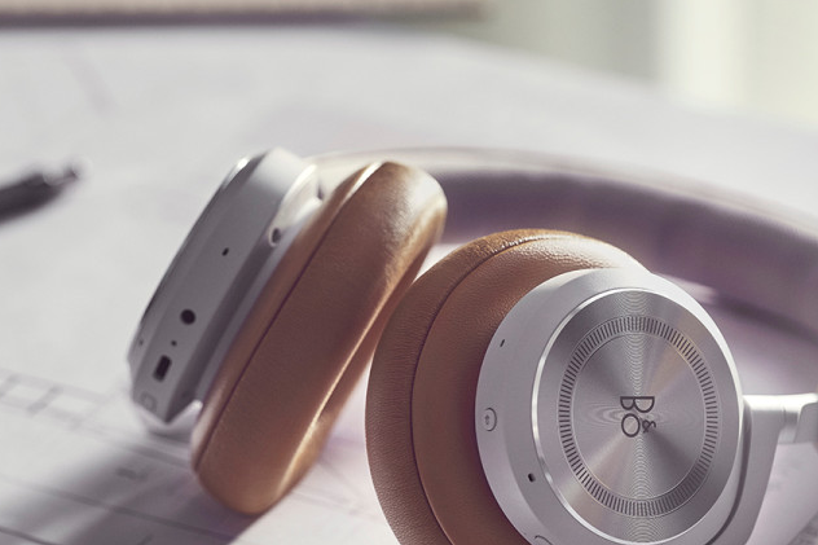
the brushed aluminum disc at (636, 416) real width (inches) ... 2.2
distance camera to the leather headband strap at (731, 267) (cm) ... 66.2
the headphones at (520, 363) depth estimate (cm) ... 51.2
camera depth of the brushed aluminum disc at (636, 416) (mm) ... 522
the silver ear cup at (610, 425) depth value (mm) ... 520
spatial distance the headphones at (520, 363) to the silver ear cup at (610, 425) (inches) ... 1.0
